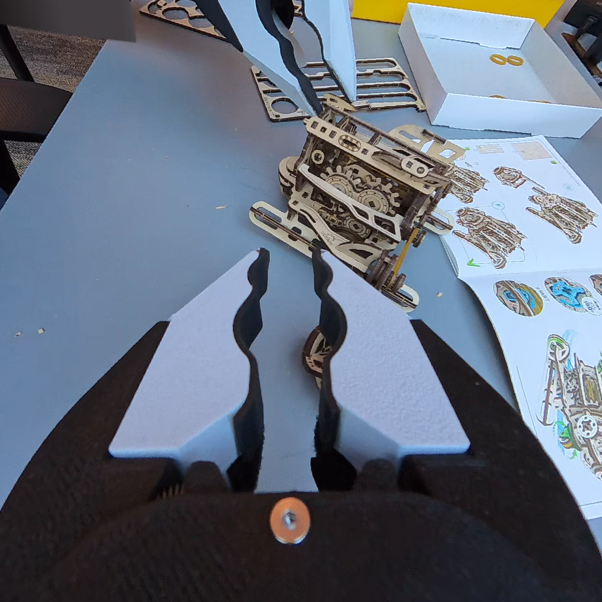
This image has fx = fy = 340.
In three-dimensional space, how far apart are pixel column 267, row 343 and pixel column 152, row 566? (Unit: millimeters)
~164 millimeters
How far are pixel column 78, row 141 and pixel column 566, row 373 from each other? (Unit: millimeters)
~391 millimeters
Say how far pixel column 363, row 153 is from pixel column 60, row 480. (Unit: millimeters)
~190 millimeters
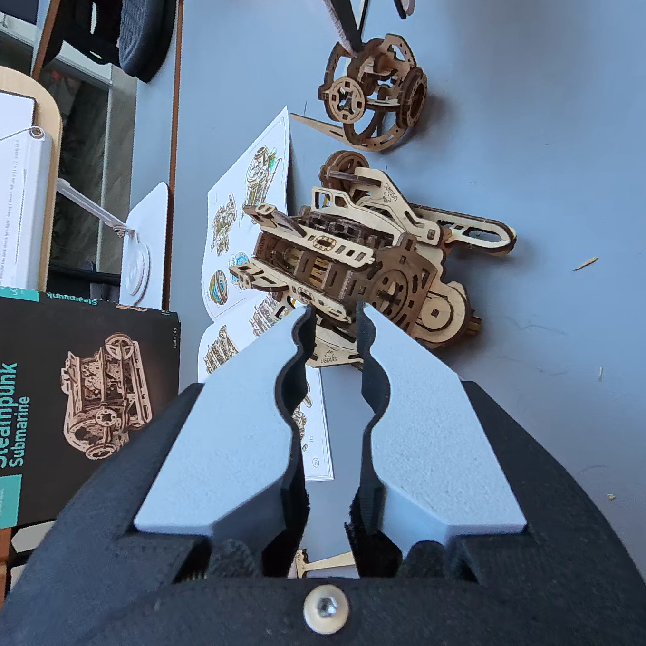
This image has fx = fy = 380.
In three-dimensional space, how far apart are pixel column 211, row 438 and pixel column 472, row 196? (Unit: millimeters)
~181 millimeters
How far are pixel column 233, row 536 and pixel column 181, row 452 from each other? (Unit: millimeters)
~21 millimeters
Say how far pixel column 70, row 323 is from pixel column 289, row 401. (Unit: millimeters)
~349 millimeters
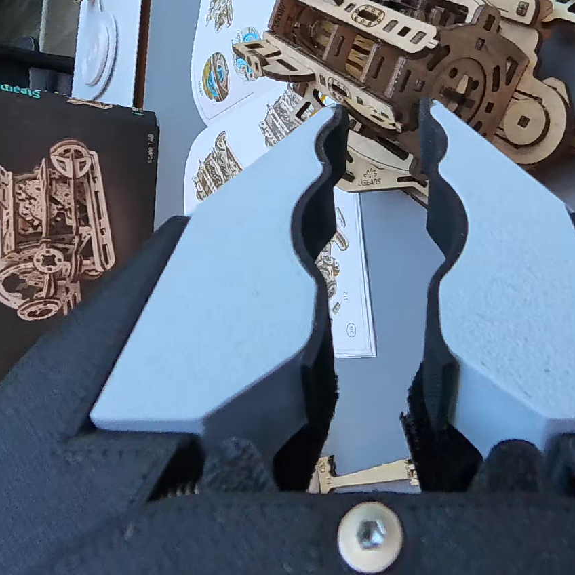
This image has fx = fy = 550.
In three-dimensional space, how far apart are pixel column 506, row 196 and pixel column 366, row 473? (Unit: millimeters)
~190 millimeters
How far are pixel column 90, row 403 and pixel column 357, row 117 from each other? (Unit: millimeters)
~118 millimeters
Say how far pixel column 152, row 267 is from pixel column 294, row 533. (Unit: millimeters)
~48 millimeters
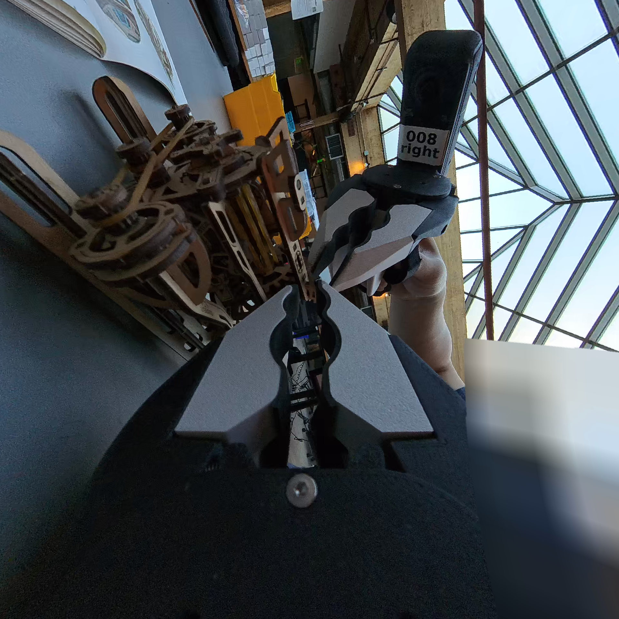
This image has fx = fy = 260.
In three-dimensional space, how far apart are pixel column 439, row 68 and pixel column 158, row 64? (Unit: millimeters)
~192 millimeters
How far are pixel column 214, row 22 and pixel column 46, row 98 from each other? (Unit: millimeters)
~576 millimeters
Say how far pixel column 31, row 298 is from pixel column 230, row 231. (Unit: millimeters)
~63 millimeters
